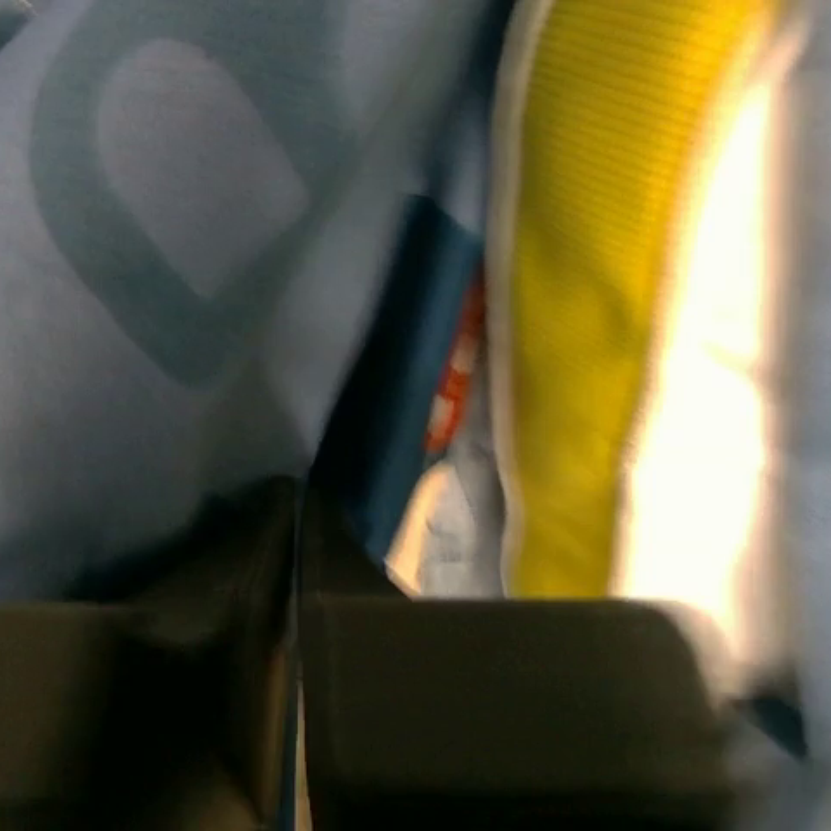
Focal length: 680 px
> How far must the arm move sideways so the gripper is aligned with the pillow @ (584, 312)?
6.0cm to the right
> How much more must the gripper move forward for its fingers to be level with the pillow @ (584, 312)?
Roughly 2.5cm
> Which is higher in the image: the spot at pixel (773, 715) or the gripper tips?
The gripper tips
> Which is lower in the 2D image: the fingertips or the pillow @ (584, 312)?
The fingertips
